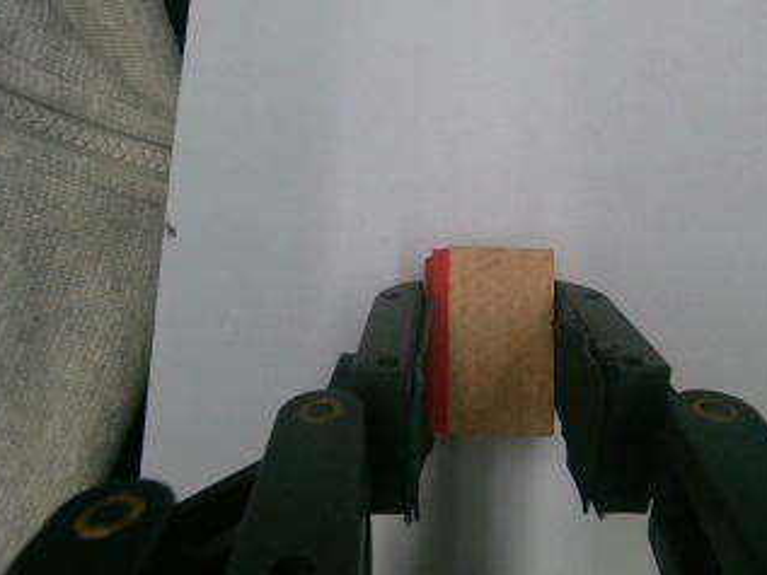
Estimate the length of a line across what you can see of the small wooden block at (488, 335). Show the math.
True span ≈ 3.1 cm
Edges: (488, 247), (488, 433)
Span in pixels = 433 - 247 = 186 px
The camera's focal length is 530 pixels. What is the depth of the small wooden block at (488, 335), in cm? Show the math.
Distance = focal length * true span / span in pixels = 530 * 3.1 / 186 = 8.8 cm
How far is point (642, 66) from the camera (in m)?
0.119
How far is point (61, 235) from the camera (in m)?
0.146
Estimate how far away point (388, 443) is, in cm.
7.2
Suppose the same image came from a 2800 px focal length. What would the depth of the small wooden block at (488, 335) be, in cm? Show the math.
Distance = focal length * true span / span in pixels = 2800 * 3.1 / 186 = 46.7 cm
